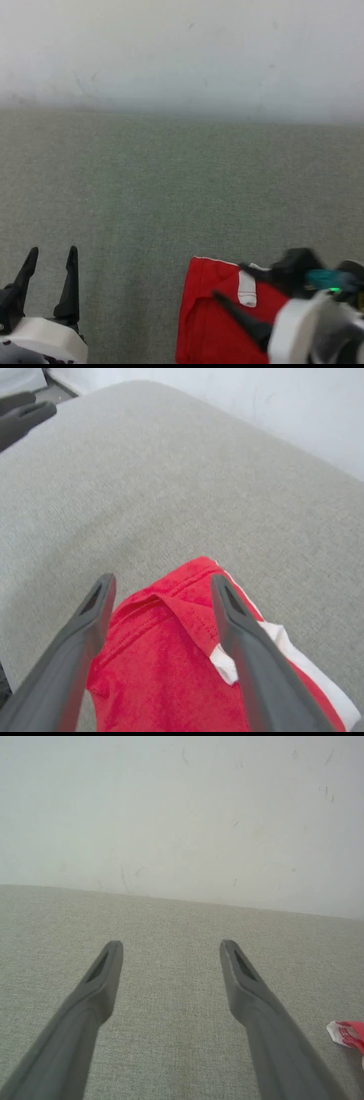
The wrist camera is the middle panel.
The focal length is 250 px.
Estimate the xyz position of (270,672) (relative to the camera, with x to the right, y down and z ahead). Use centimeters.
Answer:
(2.2, 3.1, 6.5)

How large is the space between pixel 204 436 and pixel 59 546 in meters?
0.288

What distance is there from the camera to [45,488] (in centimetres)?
33.2

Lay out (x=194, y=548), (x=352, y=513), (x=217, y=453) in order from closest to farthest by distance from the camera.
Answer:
(x=194, y=548)
(x=352, y=513)
(x=217, y=453)

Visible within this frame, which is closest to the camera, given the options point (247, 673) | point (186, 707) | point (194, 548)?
point (247, 673)

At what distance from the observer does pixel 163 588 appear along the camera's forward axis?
0.199 m

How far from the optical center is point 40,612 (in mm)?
236

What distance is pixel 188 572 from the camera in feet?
0.688

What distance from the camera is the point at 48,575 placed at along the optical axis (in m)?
0.258

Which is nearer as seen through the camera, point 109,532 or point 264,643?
point 264,643

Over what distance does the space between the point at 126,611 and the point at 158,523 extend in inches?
4.80

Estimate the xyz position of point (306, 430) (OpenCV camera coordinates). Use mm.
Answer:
(250, -243, 515)

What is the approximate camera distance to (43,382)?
1.291 meters

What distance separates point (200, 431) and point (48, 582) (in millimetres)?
337

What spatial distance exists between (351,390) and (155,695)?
535 millimetres

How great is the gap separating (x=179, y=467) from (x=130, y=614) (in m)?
0.233

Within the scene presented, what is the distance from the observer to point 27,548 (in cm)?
27.8

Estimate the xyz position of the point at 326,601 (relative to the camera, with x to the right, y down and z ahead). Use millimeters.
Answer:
(129, 47, 232)

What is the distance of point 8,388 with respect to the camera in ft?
3.824

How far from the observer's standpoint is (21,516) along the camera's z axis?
12.01 inches

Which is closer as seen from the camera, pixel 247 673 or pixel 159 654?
pixel 247 673

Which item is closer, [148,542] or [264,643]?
[264,643]

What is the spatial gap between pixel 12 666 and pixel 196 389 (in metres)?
0.746
